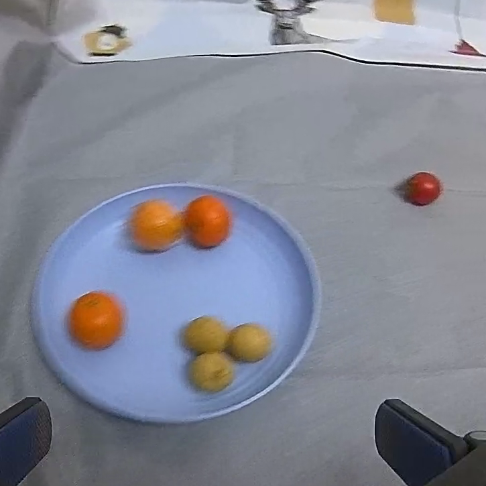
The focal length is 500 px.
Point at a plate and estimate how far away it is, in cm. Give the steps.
Pixel: (285, 264)
Opposite edges: (31, 303), (318, 303)
Apparent size = 318 - 31 = 287 px
Actual size: about 19.8 cm
Depth = focal length * actual size / apparent size = 500 * 19.8 / 287 = 34.5 cm
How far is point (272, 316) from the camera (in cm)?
34.9
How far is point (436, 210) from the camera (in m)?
0.420
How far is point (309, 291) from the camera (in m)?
0.344
